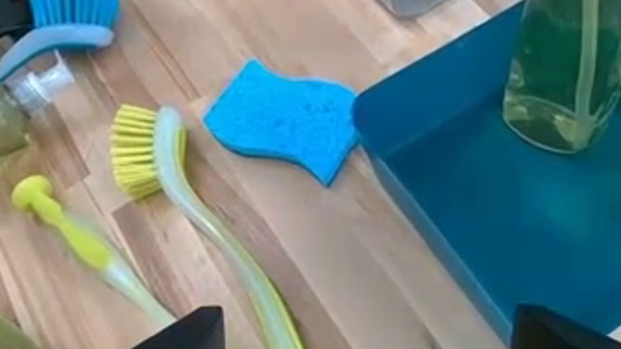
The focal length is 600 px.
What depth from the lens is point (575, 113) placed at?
354 mm

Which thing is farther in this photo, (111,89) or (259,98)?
(111,89)

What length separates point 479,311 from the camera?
1.120 ft

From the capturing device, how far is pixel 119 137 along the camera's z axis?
1.382 ft

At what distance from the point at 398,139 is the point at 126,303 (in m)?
0.210

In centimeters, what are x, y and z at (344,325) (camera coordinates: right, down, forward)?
(2.1, 9.2, 35.9)

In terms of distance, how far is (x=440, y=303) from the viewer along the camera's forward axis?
35.5cm

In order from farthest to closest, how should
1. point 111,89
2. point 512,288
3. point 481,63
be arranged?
point 111,89 > point 481,63 > point 512,288

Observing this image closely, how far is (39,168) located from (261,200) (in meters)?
0.180

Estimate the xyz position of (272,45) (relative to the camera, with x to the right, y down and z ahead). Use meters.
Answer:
(-0.029, -0.100, 0.478)

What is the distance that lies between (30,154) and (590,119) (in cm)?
39.8

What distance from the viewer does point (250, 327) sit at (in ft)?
1.209

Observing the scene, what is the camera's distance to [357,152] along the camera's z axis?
418 millimetres

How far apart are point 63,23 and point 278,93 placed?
0.626ft

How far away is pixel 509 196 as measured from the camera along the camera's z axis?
0.381 metres

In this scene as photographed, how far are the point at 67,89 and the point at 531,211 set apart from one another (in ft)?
1.206

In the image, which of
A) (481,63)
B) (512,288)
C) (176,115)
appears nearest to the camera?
(512,288)

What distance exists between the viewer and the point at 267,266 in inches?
15.26

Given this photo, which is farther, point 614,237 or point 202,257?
point 202,257

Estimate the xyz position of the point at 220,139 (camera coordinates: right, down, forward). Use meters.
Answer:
(-0.062, -0.024, 0.425)

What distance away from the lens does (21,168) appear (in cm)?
46.2

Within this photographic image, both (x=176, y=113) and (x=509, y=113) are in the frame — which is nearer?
(x=509, y=113)

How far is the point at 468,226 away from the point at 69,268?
0.889ft
